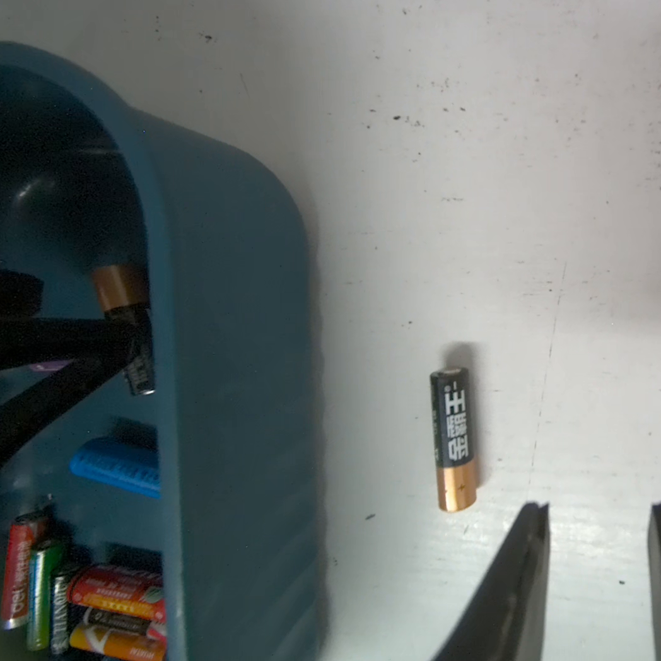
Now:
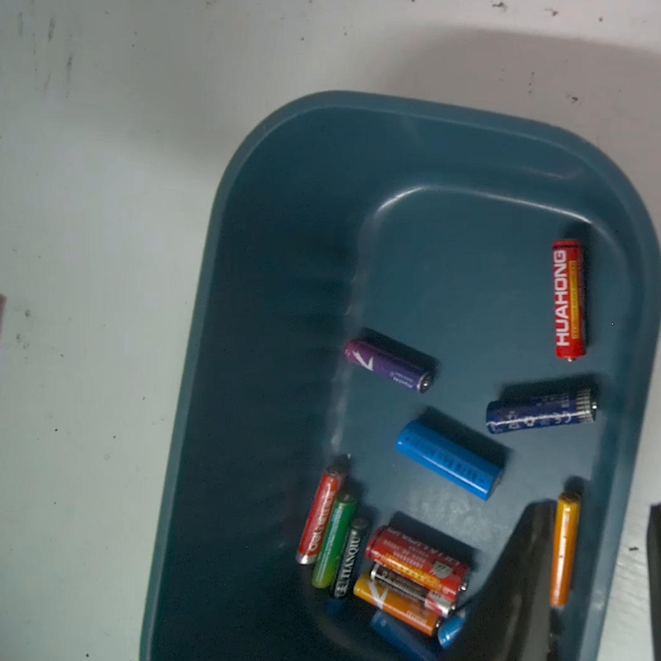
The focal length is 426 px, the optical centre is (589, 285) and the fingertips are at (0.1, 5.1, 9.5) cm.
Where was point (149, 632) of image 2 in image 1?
out of view
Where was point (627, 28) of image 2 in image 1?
out of view
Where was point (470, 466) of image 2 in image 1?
[152, 470]
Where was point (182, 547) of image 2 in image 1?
out of view
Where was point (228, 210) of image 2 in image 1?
out of view
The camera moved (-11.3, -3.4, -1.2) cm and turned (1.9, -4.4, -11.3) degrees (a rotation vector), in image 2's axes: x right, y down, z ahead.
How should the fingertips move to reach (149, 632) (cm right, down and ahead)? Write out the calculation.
Match in image 1: out of view, so can't triangulate
Depth by eye ≈ 15.4 cm
Right of the camera ≈ -16.0 cm
Down from the camera ≈ 11.8 cm
Offset = (right, down, depth) − fingertips = (-16.0, 11.8, 15.4) − (0.1, 5.1, 9.5) = (-16.1, 6.7, 5.9) cm
Between the fingers? no
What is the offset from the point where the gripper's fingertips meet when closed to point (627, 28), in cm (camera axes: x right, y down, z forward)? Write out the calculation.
Match in image 1: out of view, so can't triangulate
Depth by eye ≈ 19.3 cm
Right of the camera ≈ 1.7 cm
Down from the camera ≈ -10.9 cm
Offset = (right, down, depth) − fingertips = (1.7, -10.9, 19.3) − (0.1, 5.1, 9.5) = (1.6, -16.0, 9.8) cm
Between the fingers? no
